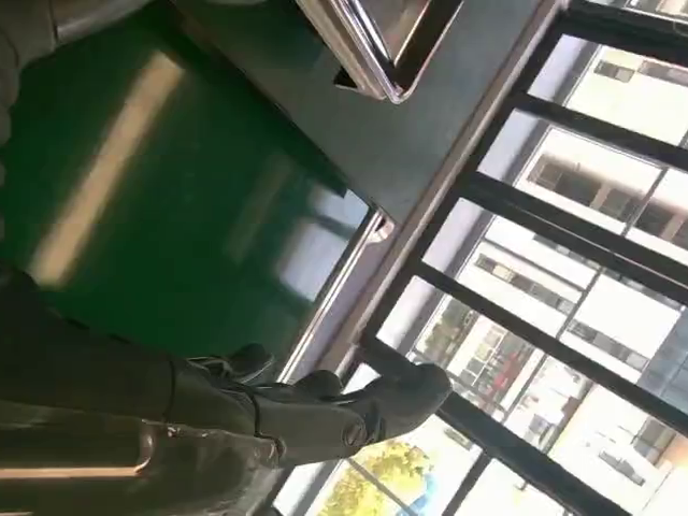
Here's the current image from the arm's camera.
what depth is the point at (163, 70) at 0.3m, roughly.
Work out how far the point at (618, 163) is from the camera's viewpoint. 2.8m or so.
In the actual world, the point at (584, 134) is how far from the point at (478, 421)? ~1.8m
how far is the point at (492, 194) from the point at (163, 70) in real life I'd say 2.7m.
